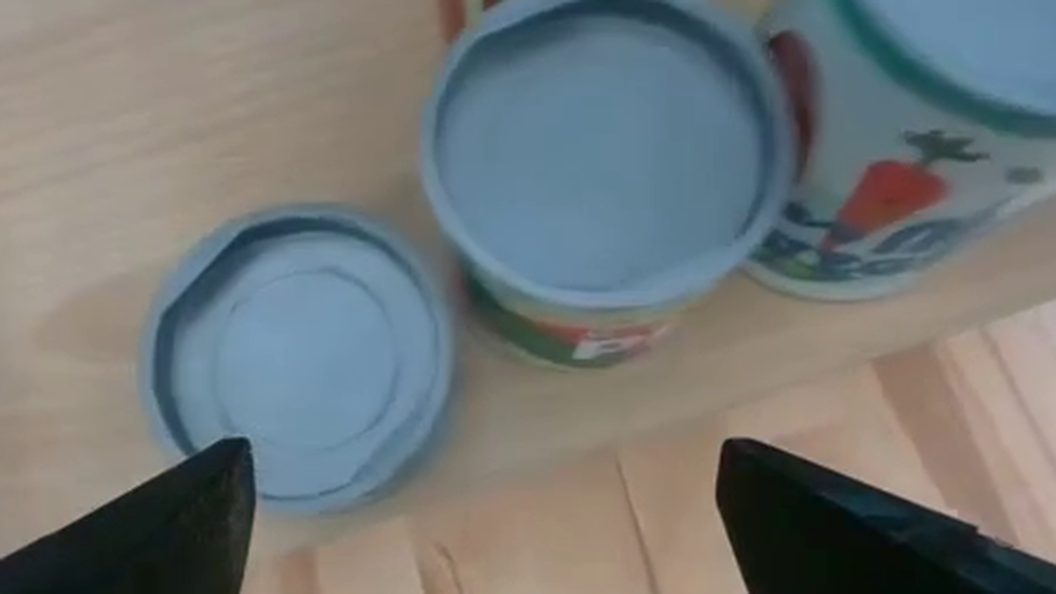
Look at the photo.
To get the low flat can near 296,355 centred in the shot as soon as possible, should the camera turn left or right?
left
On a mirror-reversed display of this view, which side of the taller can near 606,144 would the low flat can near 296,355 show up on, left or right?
right
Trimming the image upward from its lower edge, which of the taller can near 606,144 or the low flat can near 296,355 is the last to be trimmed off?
the taller can
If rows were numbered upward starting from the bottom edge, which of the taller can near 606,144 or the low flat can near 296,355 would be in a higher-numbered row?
the taller can
